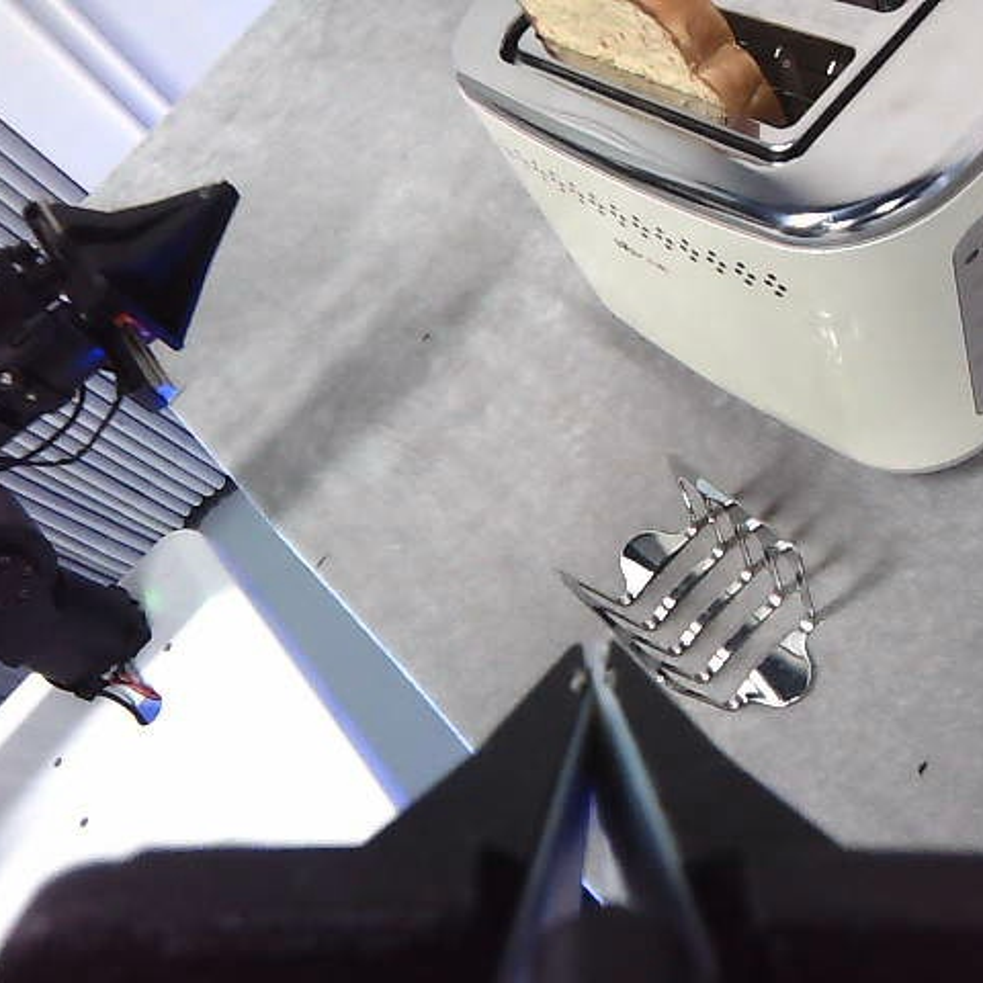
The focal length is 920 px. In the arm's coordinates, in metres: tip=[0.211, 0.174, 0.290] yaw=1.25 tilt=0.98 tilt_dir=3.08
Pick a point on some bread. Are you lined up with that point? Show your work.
Bread: at (672, 50)
Going straight down, the gripper lands at: (855, 946)
Gap right in the picture: about -0.001 m
Gap up in the picture: about 0.250 m
Picture right, in the arm's axes = (cos(yaw), sin(yaw)) = (cos(1.25), sin(1.25)) = (0.315, 0.949)
Picture up, in the arm's axes = (-sin(yaw), cos(yaw)) = (-0.949, 0.315)
Move = gap right * picture right + gap up * picture up = -0.001 * (0.315, 0.949) + 0.250 * (-0.949, 0.315) = (-0.238, 0.078) m
Goal = tip + move = (0.211, 0.174) + (-0.238, 0.078) = (-0.027, 0.252) m
Length of the move = sqrt((-0.238)^2 + 0.078^2) = 0.250 m
Lined up (within 0.02 m)? 0.250 >= 0.02, so no
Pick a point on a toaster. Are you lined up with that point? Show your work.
Toaster: at (887, 265)
Going straight down, the gripper lands at: (855, 946)
Gap right in the picture: about 0.053 m
Gap up in the picture: about 0.169 m
Picture right, in the arm's axes = (cos(yaw), sin(yaw)) = (cos(1.25), sin(1.25)) = (0.315, 0.949)
Picture up, in the arm's axes = (-sin(yaw), cos(yaw)) = (-0.949, 0.315)
Move = gap right * picture right + gap up * picture up = 0.053 * (0.315, 0.949) + 0.169 * (-0.949, 0.315) = (-0.144, 0.104) m
Goal = tip + move = (0.211, 0.174) + (-0.144, 0.104) = (0.067, 0.278) m
Length of the move = sqrt((-0.144)^2 + 0.104^2) = 0.178 m
Lined up (within 0.02 m)? 0.178 >= 0.02, so no
